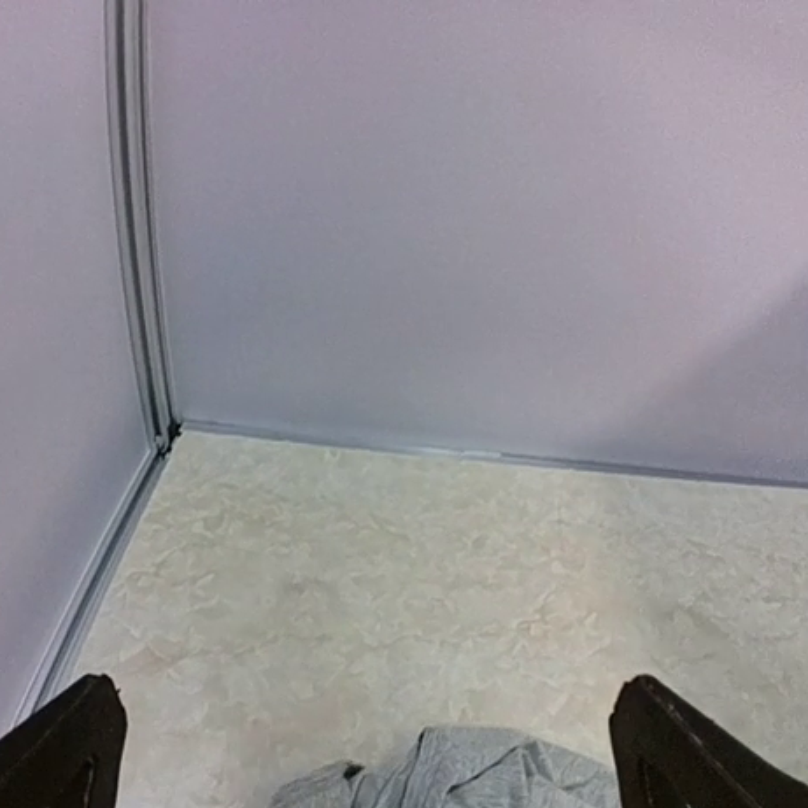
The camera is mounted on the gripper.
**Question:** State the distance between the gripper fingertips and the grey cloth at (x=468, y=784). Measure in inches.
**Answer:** 11.9 in

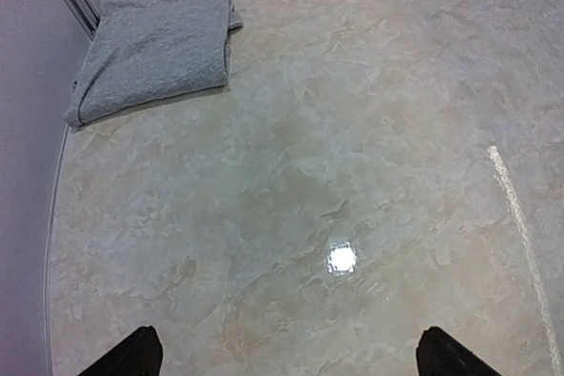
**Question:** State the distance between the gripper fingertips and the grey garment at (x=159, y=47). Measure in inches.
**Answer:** 15.2 in

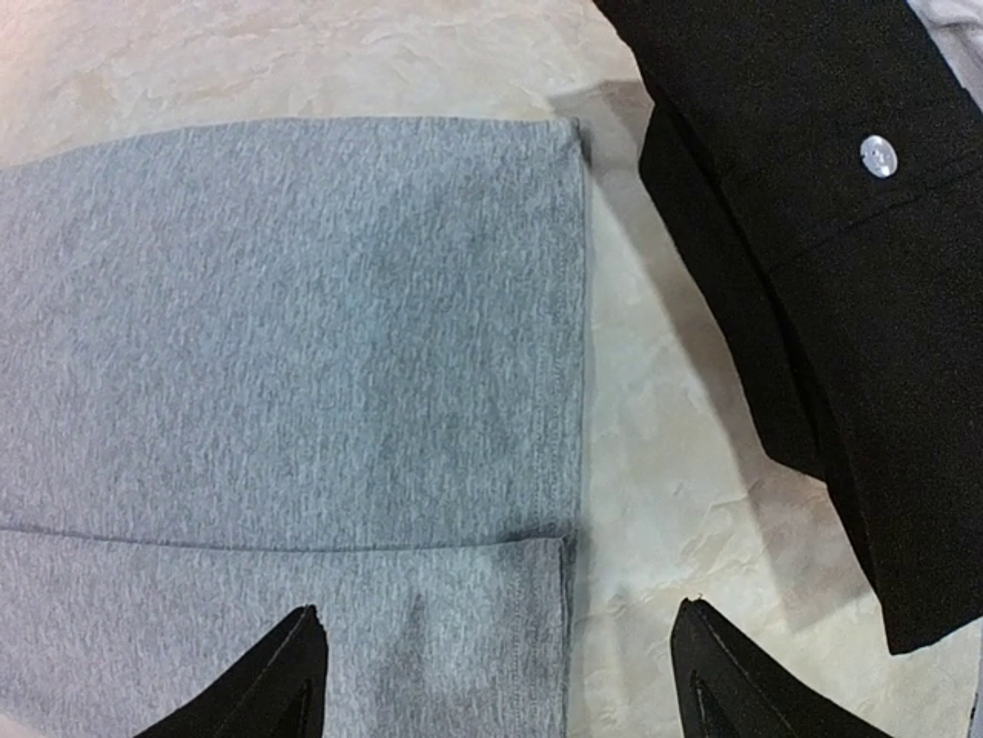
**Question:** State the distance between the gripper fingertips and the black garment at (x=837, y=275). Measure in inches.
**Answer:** 4.6 in

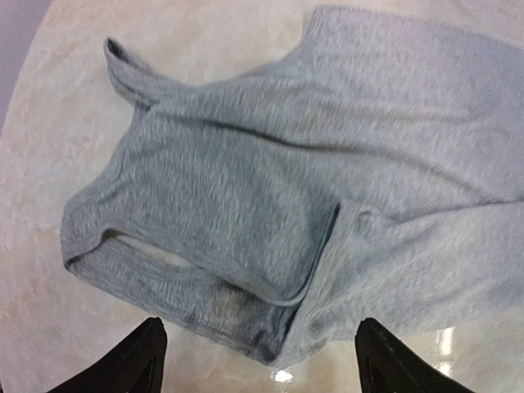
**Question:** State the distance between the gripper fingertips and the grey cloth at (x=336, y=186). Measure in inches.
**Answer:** 5.2 in

